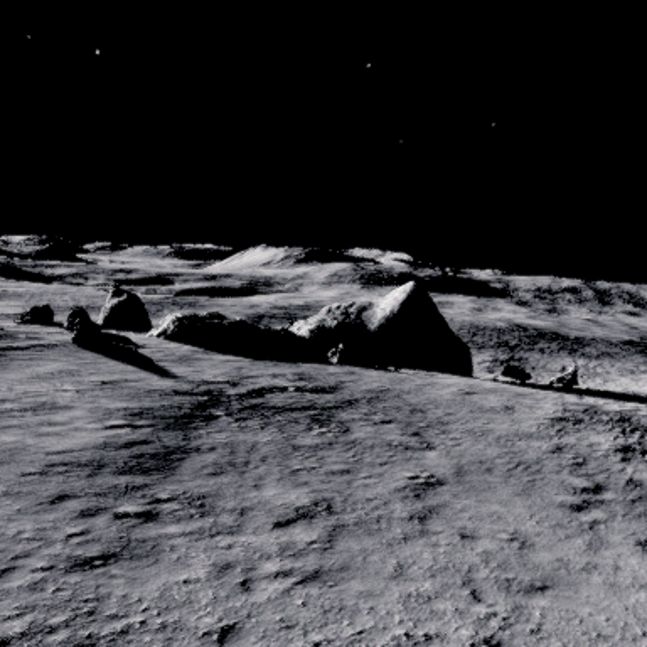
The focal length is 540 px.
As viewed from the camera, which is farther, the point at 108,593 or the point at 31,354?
the point at 31,354

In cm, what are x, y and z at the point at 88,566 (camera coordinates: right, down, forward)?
(-422, 436, 963)

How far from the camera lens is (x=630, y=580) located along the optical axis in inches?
435

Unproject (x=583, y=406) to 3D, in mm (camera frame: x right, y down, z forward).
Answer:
(12598, 4084, 26882)

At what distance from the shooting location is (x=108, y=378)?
21700 millimetres

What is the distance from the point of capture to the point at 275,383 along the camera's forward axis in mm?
24116

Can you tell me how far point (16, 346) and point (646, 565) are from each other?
25303mm

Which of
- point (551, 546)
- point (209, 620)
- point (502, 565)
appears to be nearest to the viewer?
point (209, 620)

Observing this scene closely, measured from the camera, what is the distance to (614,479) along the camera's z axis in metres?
16.7

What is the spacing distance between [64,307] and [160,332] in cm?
4772

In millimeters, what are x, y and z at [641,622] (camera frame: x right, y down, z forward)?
(5451, 5167, 9688)

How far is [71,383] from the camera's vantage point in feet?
67.1

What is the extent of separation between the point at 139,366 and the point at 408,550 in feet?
53.8

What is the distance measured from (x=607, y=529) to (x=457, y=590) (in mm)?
5339

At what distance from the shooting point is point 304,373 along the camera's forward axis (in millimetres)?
26937

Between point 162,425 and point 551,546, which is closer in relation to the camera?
point 551,546

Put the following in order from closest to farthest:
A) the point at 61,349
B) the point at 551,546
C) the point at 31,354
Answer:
the point at 551,546 → the point at 31,354 → the point at 61,349

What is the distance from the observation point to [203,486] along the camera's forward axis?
1339 cm

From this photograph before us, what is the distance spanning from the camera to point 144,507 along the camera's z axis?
39.3 ft

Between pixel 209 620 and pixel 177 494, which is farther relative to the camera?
pixel 177 494

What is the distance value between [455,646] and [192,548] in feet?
16.5

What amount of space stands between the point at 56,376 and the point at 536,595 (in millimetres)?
18332

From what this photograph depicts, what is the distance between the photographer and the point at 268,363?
2836 centimetres
